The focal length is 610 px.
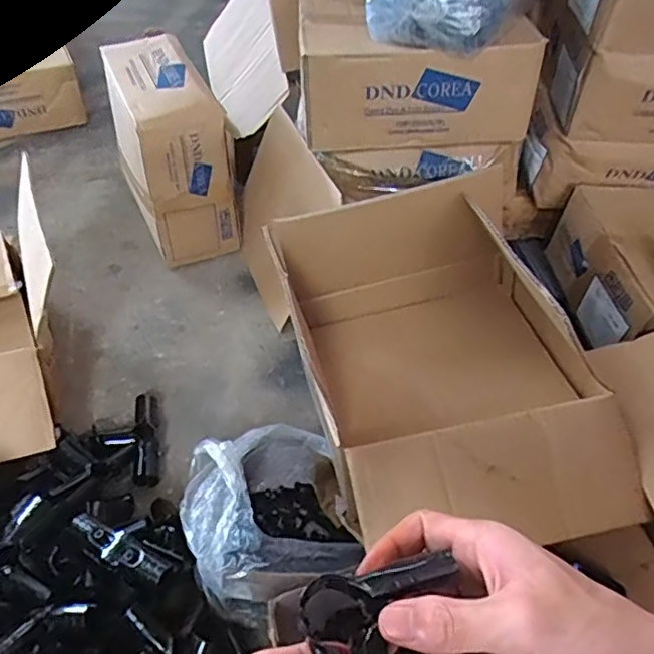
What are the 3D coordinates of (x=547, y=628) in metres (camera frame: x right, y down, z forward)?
(0.095, 0.130, 0.261)

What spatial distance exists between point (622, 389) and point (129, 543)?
55.0 cm

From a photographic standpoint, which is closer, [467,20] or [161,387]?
[467,20]

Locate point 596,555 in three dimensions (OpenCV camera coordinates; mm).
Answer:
(334, 283, 752)

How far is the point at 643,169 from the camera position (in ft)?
3.124

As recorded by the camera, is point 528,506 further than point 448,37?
No

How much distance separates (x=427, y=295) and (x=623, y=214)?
1.153 feet

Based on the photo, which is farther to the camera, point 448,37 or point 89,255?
point 89,255

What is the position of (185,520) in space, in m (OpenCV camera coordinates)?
(-0.154, 0.210, 0.658)

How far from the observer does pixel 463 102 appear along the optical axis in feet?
2.809

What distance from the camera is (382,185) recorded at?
0.944 metres

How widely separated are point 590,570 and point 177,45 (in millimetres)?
1063

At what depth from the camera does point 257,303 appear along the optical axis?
1067 mm

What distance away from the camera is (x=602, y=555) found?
0.753 m

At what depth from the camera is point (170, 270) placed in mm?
1104

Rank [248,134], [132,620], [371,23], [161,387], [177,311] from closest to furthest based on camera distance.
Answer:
[132,620] → [371,23] → [161,387] → [177,311] → [248,134]

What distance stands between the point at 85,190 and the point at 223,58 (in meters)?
0.424

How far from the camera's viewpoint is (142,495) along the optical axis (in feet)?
2.617

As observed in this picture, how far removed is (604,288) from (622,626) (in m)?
0.665

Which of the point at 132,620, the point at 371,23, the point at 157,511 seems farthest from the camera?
the point at 371,23

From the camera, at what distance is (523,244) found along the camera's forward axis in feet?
3.655

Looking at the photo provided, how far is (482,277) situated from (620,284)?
0.186 metres

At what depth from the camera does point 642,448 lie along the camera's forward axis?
2.132ft
